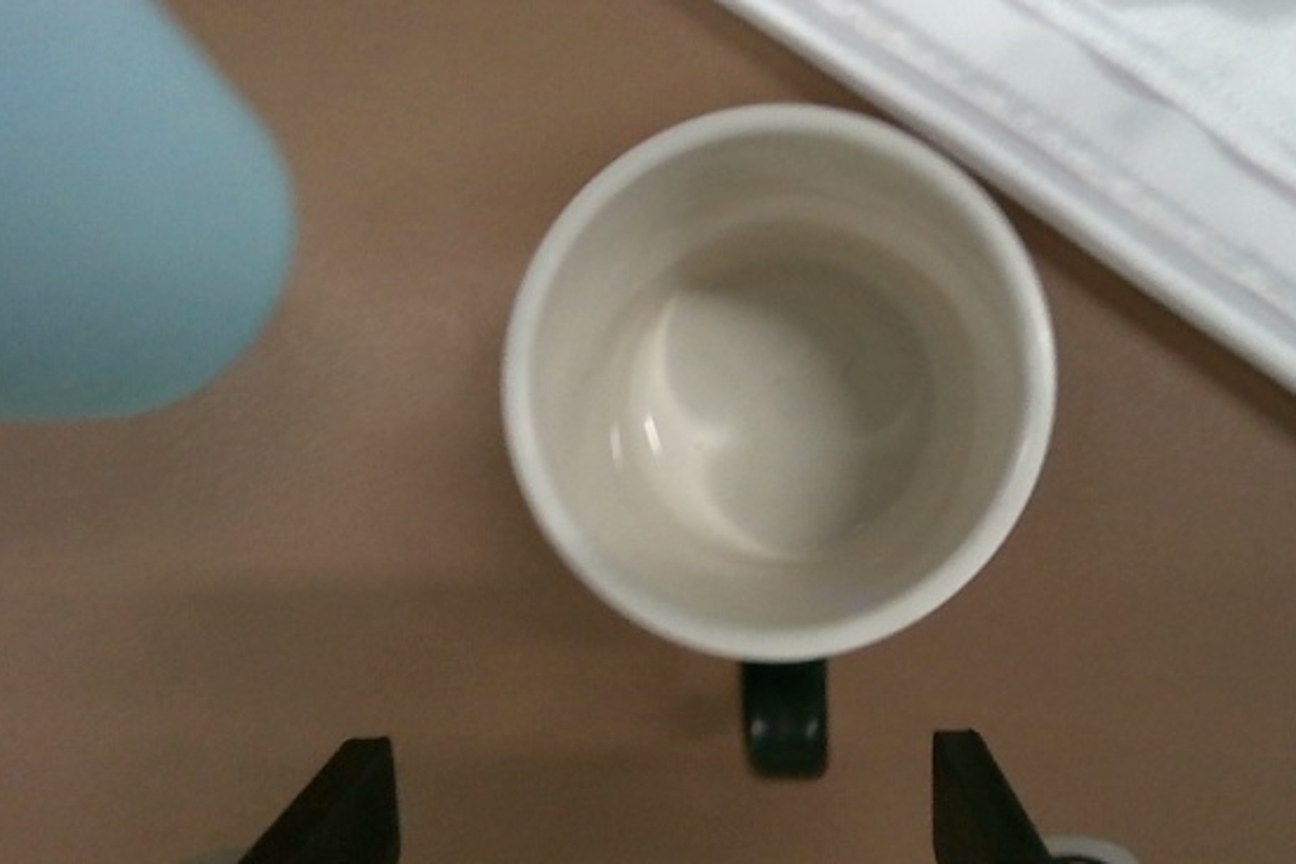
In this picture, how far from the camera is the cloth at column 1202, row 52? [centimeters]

It's about 24.2 cm away.

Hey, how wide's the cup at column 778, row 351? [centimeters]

roughly 11.0 cm

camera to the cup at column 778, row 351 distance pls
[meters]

I'd estimate 0.231 m.

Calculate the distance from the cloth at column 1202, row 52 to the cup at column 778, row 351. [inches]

Roughly 5.5 in in a straight line.

